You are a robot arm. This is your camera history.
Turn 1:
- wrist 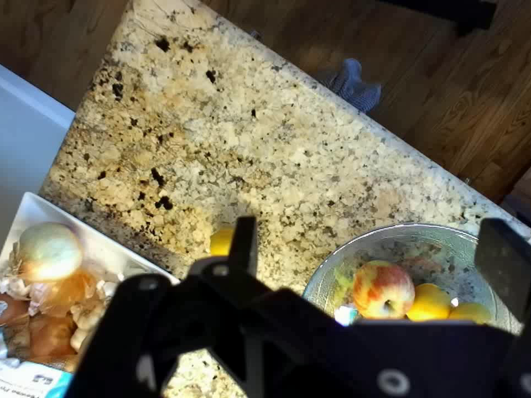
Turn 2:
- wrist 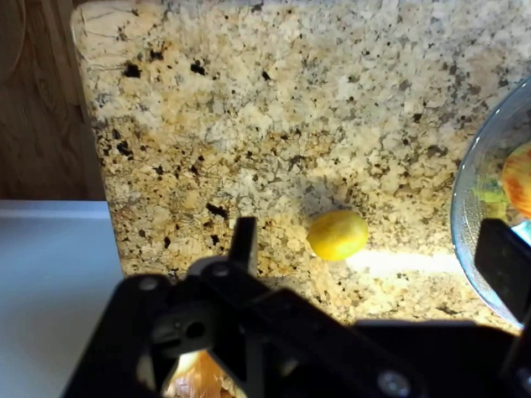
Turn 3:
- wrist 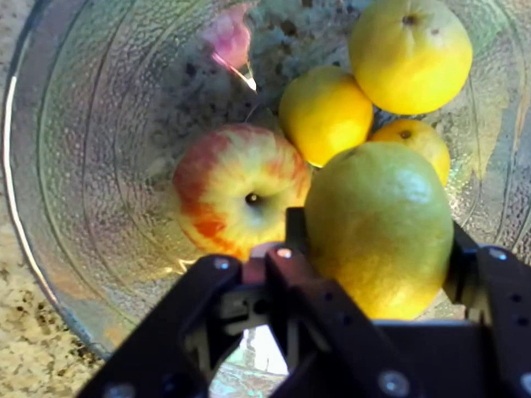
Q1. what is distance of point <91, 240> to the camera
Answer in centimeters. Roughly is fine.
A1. About 23 cm from the camera.

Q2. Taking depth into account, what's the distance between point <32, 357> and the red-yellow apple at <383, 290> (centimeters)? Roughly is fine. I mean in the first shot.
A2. roughly 53 cm

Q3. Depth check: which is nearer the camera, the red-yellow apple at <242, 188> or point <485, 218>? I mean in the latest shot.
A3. The red-yellow apple at <242, 188> sits closer.

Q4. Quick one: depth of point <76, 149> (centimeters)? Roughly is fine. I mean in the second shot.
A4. I'd say 165 cm.

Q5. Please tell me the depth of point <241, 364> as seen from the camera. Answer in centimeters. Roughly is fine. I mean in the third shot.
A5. Close to 26 cm.

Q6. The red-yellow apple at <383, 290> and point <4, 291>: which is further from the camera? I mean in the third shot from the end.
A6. That's point <4, 291>.

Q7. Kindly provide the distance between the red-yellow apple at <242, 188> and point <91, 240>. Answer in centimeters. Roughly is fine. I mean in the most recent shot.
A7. approx 9 cm

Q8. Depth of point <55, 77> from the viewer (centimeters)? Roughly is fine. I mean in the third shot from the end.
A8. Roughly 166 cm.

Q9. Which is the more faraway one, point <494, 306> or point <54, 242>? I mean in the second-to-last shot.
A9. point <54, 242>

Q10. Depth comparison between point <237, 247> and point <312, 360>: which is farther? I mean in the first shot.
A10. Point <237, 247> is farther.

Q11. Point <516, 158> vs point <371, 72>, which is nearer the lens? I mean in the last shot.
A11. I'd say point <371, 72>.

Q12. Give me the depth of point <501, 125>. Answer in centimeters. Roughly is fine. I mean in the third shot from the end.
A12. Roughly 139 cm from the viewpoint.

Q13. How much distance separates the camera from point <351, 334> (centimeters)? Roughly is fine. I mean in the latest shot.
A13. It's about 8 cm away.

